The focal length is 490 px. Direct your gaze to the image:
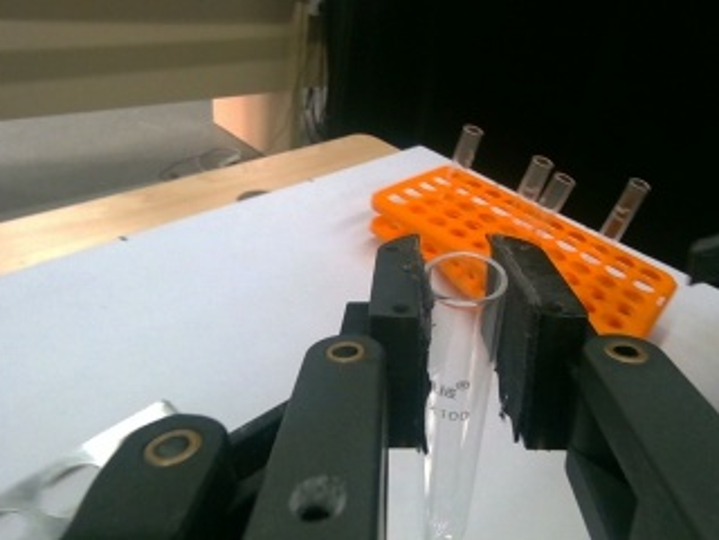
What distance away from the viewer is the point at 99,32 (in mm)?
1370

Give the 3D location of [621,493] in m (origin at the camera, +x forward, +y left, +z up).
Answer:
(0.064, -0.036, -0.031)

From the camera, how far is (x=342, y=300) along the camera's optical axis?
0.382m

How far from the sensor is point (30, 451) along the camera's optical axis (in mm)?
260

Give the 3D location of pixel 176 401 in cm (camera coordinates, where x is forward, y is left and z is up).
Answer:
(29.2, 10.5, -7.6)

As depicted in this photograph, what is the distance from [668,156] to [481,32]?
1.761 feet

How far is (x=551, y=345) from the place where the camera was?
75 mm

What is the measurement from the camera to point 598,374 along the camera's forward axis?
0.065 metres

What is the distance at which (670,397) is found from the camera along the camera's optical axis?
2.32 inches

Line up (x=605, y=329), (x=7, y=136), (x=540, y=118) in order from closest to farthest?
(x=605, y=329), (x=540, y=118), (x=7, y=136)

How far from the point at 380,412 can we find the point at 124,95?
1.686 metres

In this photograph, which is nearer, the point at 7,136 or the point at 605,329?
the point at 605,329

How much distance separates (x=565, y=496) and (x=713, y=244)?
0.160 metres

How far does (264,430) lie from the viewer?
0.072 meters

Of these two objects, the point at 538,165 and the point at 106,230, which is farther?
the point at 106,230

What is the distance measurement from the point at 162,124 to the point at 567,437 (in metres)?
2.381

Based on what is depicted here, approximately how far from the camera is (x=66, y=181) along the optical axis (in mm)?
1727

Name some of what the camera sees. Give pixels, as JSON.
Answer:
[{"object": "orange rack", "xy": [538, 237]}, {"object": "clear glass test tube", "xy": [459, 370]}]
